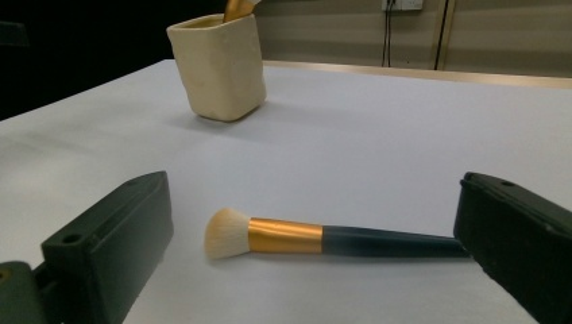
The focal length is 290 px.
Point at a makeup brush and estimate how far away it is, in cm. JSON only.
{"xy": [240, 234], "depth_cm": 18.2}
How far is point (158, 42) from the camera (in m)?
1.01
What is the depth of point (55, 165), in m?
0.32
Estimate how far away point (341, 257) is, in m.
0.18
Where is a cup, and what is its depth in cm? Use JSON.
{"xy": [217, 54], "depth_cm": 30.3}
